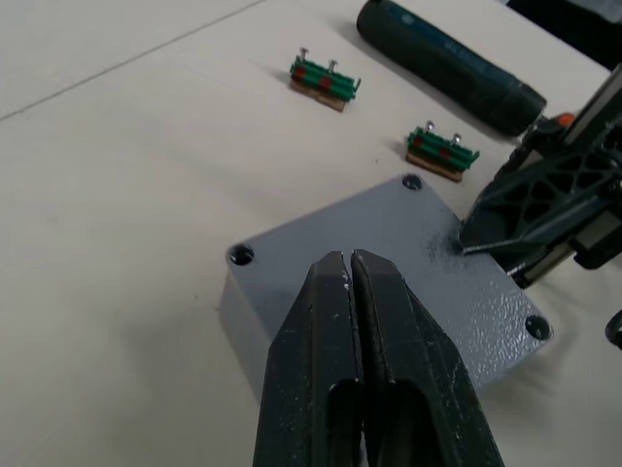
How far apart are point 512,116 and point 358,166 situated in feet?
0.476

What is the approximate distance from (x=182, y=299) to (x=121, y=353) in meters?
0.030

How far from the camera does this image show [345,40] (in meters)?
0.315

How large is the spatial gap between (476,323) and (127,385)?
12.1cm

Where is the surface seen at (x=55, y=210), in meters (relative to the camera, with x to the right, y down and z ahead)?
(-0.111, -0.010, 0.163)

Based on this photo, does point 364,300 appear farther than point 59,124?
No

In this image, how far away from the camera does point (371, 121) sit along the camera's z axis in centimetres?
27.0

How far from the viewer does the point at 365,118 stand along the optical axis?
0.883 ft

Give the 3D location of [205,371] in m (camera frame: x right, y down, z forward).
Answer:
(-0.041, 0.053, 0.146)

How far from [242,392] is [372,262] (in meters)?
0.091

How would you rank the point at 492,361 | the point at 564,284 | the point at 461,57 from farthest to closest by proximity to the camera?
the point at 461,57
the point at 564,284
the point at 492,361

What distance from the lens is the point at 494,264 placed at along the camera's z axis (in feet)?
0.421

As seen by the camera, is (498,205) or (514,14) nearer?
(498,205)

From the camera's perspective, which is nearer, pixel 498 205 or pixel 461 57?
pixel 498 205

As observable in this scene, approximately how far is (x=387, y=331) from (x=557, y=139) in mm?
126

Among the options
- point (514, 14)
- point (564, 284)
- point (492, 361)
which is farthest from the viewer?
point (514, 14)

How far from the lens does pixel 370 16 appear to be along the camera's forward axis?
0.991 feet

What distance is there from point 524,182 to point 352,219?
0.061m

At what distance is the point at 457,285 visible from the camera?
12.2cm

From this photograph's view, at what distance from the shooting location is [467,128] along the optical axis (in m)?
0.301

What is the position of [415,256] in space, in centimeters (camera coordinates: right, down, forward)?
(3.4, 0.8, 12.6)

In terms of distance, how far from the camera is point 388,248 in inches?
5.01

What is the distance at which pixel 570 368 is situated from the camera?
0.201m
